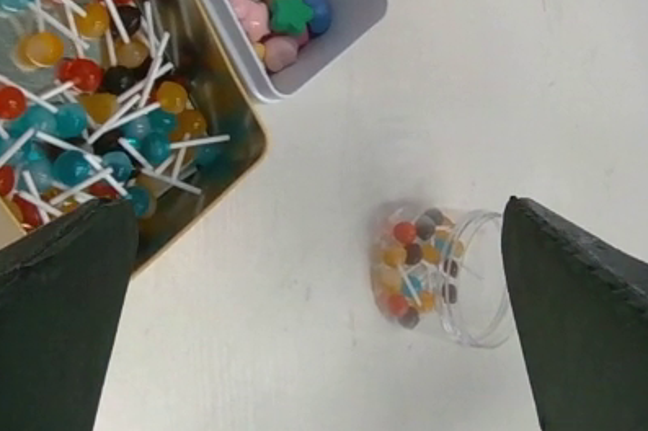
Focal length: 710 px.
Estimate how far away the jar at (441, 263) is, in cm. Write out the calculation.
True size ≈ 8.7 cm
Edge pixels: (441, 208), (441, 337)
Size in pixels = 337 − 208 = 129 px
Distance = focal length × true size / size in pixels = 710 × 8.7 / 129 = 47.9 cm
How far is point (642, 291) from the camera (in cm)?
9.2
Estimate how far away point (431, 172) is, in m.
0.492
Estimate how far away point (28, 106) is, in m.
0.290
